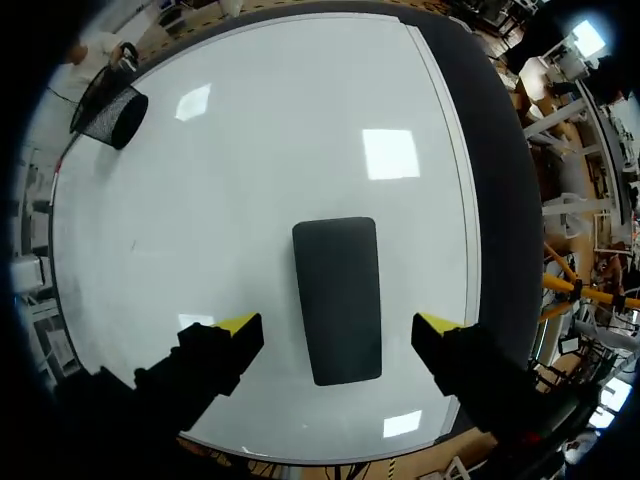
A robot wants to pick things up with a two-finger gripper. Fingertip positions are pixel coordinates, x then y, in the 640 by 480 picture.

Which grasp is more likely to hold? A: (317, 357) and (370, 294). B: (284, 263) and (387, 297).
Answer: B

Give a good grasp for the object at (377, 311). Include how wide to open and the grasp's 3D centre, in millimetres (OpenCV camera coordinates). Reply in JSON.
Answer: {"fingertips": [[291, 302], [387, 292]], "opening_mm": 69, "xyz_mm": [4, 41, 145]}

